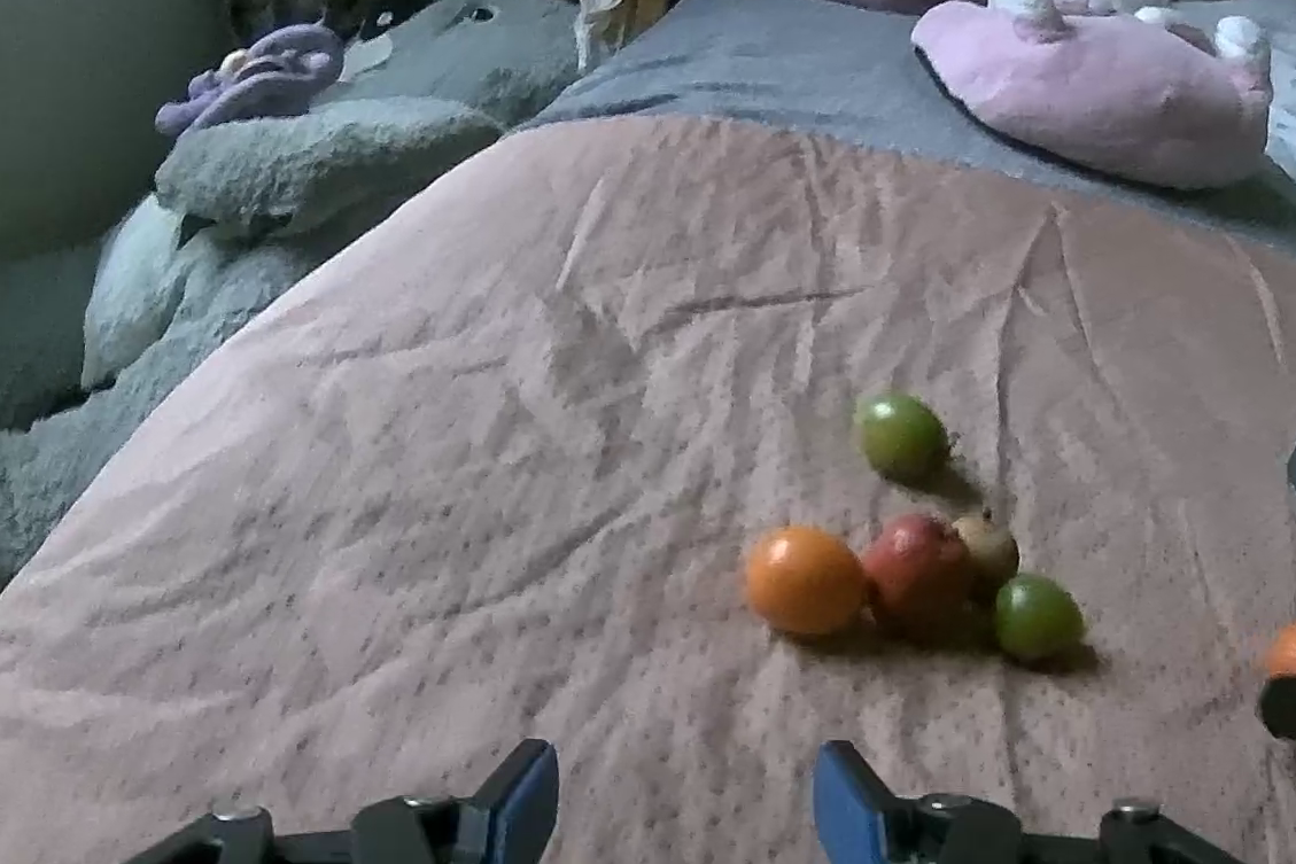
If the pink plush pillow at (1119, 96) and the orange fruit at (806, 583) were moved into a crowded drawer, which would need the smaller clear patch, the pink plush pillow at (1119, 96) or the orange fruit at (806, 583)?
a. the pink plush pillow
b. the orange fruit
b.
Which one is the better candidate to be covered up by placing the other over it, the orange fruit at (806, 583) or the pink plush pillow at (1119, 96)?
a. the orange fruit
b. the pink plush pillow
a.
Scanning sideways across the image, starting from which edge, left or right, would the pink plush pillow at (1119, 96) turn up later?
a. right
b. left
b.
